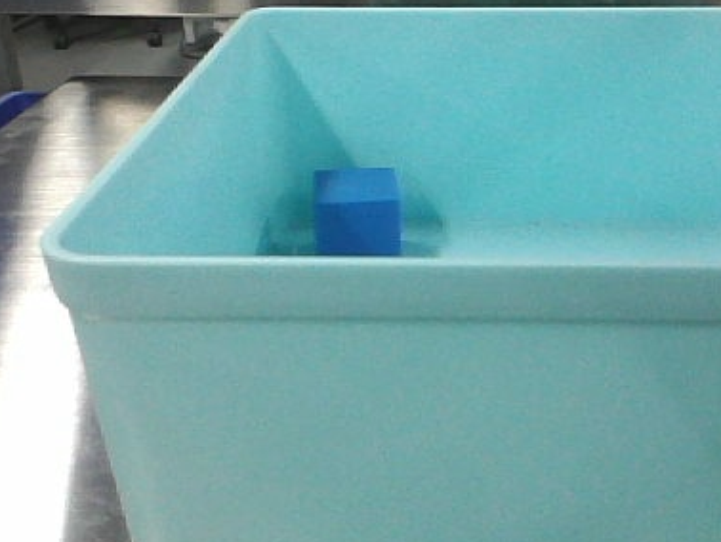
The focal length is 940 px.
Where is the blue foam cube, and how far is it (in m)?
(359, 210), 0.376 m
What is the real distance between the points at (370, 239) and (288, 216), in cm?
6.7
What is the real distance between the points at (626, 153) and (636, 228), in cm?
3.5
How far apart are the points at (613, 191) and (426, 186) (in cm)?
8.5
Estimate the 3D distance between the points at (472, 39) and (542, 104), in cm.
4.2
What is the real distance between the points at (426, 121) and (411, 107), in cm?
0.9
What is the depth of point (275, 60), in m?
0.413
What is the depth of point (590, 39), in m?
0.405
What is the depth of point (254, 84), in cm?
41.2
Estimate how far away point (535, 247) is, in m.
0.416
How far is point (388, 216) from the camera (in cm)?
37.9
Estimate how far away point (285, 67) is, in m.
0.415
